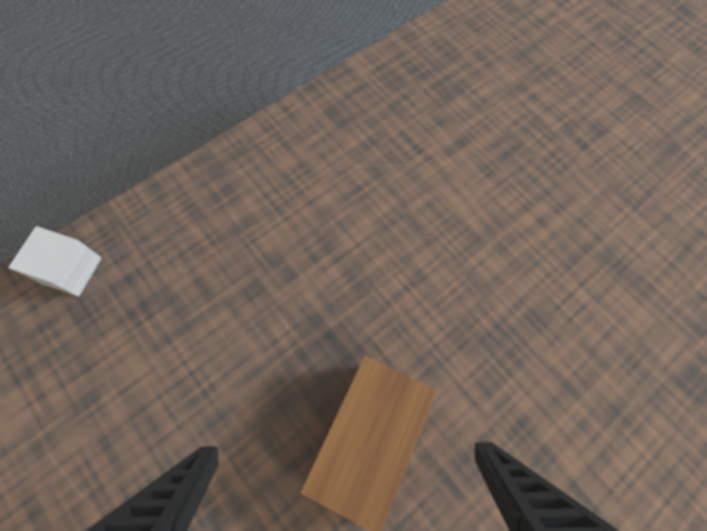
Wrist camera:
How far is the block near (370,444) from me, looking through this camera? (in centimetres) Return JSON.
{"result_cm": 18.4}

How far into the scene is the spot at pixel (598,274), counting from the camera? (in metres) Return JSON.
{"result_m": 0.253}

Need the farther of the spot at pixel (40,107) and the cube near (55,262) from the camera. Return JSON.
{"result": "spot at pixel (40,107)"}

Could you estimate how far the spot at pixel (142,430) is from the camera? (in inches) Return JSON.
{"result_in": 8.4}

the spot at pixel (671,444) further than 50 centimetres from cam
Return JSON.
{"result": false}

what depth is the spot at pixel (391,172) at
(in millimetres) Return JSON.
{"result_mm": 271}

